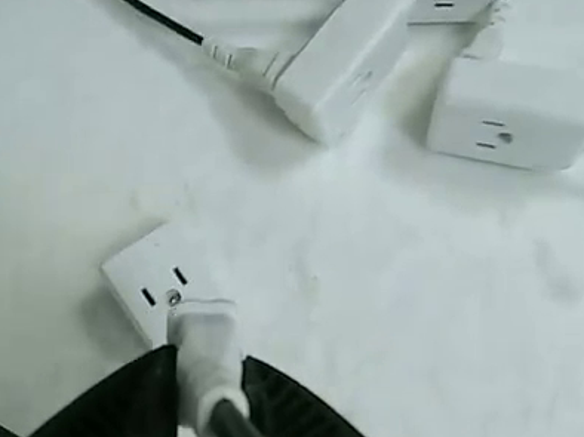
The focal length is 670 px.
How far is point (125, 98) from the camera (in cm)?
26.1
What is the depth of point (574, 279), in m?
0.222
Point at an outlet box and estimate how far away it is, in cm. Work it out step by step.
Location: (162, 270)
Edge pixels: (124, 310), (207, 255)
Size in pixels = √((207 − 124)² + (310 − 255)²) = 100 px
True size ≈ 3.1 cm
Distance = focal length × true size ÷ size in pixels = 670 × 3.1 ÷ 100 = 20.8 cm
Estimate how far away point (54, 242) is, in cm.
24.2
